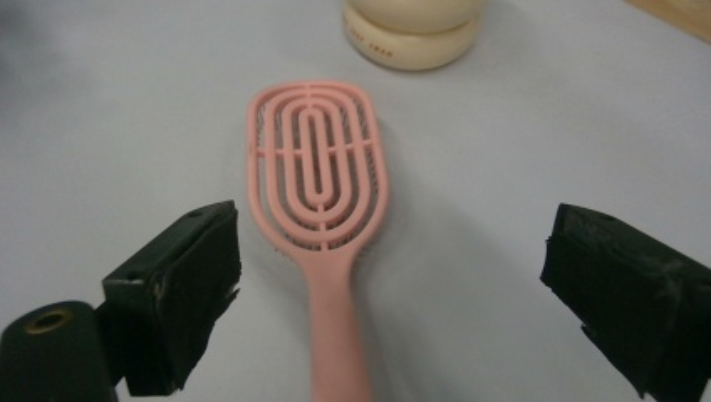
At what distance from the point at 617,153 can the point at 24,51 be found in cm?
42.8

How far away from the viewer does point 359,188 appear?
0.191 m

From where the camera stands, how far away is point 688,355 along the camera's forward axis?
6.1 cm

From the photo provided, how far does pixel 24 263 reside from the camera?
200 mm

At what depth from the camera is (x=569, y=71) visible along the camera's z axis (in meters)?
0.271

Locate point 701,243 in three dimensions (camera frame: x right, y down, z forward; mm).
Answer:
(202, 25, 211)

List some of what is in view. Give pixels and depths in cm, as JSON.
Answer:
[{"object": "pink hairbrush", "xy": [324, 196], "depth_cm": 18.6}]

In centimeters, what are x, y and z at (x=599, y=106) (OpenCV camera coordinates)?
(17.3, -6.7, 25.6)

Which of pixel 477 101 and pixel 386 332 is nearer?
pixel 386 332

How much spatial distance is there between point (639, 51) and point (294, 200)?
295mm

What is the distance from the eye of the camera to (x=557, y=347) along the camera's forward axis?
7.30 inches

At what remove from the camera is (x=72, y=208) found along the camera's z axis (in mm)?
215

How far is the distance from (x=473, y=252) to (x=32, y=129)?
0.292 meters

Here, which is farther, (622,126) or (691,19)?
(691,19)

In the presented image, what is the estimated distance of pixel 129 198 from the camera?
21.9cm

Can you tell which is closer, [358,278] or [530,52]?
[358,278]

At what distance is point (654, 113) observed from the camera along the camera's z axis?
0.254 metres

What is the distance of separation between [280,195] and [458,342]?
0.123 meters
